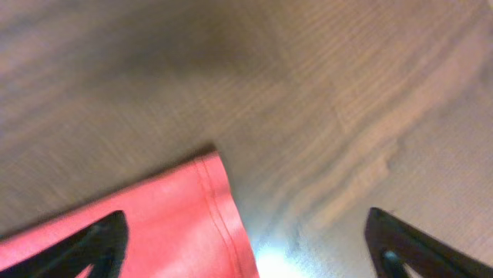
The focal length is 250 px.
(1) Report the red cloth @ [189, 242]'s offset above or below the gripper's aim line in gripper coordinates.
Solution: Down 8.1 cm.
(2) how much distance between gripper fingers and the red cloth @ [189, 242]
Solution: 11.4 cm.
